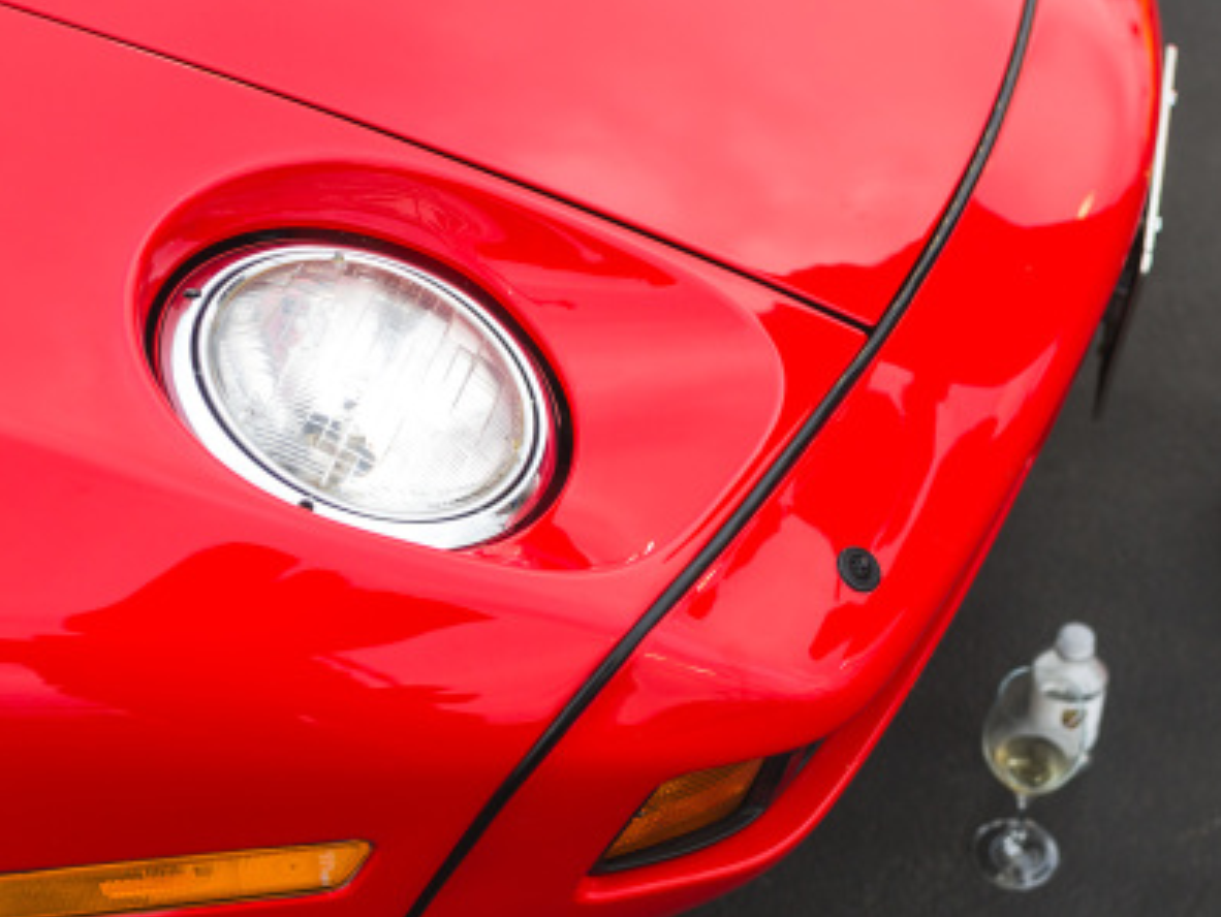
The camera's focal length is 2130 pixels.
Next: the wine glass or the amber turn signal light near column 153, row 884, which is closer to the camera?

the amber turn signal light

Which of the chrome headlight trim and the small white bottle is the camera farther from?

the small white bottle

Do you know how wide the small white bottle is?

4.9 centimetres

